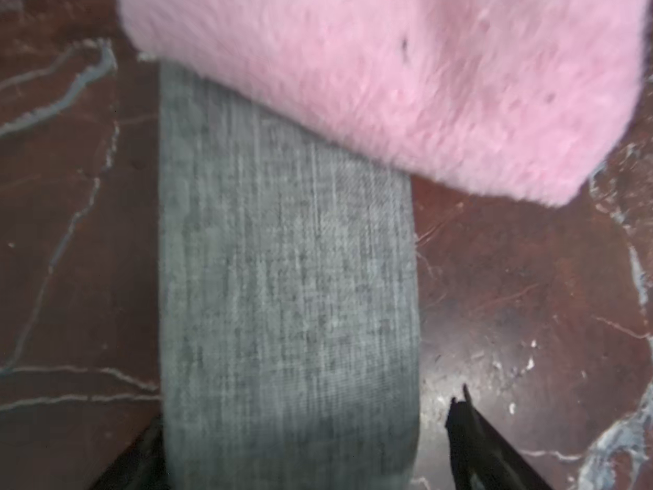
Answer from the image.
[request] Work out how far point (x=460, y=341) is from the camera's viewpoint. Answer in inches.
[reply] About 5 inches.
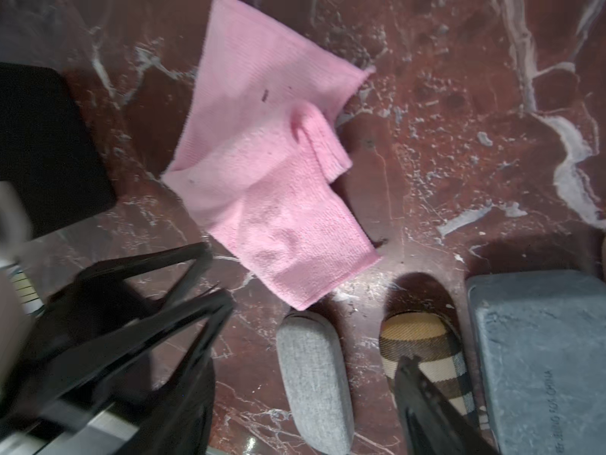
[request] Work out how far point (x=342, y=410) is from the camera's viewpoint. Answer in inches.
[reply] About 10 inches.
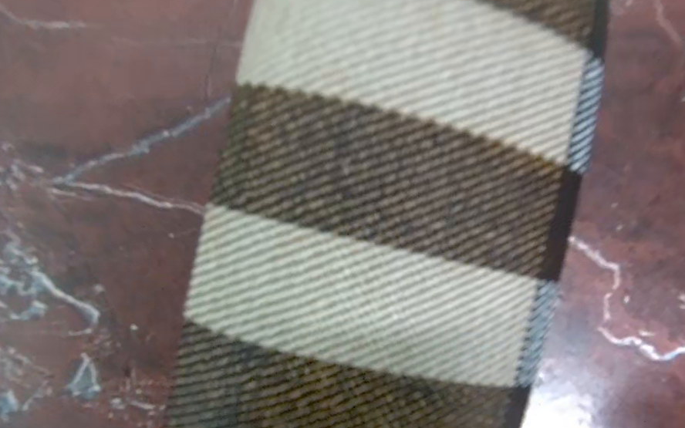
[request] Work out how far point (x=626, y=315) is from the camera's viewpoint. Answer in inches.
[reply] About 5 inches.
